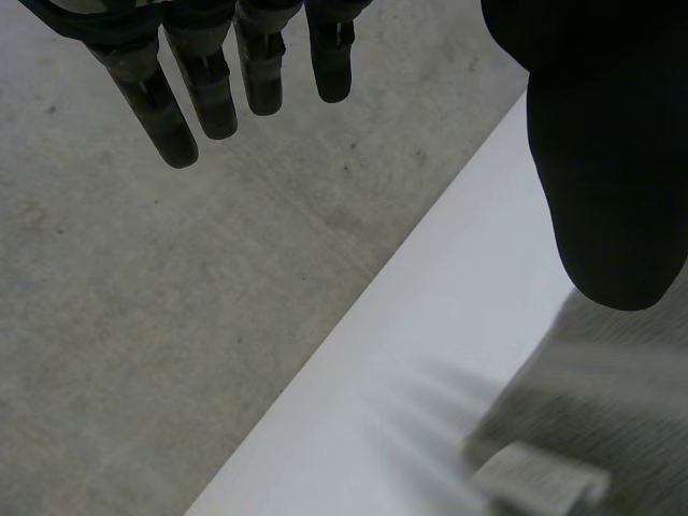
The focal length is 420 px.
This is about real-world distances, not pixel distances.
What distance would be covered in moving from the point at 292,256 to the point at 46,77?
0.400m

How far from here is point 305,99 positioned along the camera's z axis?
0.659 m

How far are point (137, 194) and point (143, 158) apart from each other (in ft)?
0.166

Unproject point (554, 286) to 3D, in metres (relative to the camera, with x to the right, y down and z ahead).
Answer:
(0.163, 0.019, 0.327)

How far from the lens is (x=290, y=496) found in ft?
1.369

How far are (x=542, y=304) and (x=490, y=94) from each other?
1.887 ft

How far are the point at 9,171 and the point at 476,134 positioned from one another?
712 mm

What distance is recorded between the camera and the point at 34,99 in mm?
541

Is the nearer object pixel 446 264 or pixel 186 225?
pixel 446 264

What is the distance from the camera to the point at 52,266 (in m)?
0.543

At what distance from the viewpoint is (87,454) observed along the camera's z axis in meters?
0.552

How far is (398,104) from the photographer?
2.331 feet

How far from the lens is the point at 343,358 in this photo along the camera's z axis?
1.813 feet

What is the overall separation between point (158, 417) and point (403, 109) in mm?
609

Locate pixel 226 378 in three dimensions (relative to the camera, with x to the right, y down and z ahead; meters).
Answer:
(-0.173, 0.171, 0.612)

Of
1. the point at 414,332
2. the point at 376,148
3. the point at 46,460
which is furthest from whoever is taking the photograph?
the point at 376,148

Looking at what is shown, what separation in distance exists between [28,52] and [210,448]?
0.584 metres

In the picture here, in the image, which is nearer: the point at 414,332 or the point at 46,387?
the point at 414,332

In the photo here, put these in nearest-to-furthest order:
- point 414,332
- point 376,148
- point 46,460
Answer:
point 414,332 < point 46,460 < point 376,148

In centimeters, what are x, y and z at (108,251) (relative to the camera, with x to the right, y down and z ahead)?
(-31.9, -1.4, 56.5)

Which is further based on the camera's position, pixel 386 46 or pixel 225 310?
pixel 386 46

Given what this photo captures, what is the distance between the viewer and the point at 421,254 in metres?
0.596

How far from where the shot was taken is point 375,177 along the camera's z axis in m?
0.695
